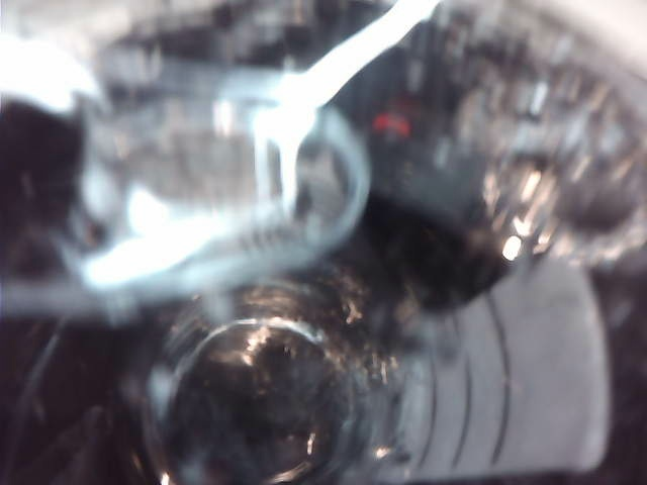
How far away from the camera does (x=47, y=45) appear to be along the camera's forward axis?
19.3cm

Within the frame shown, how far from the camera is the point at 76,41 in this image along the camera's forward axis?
0.20 metres
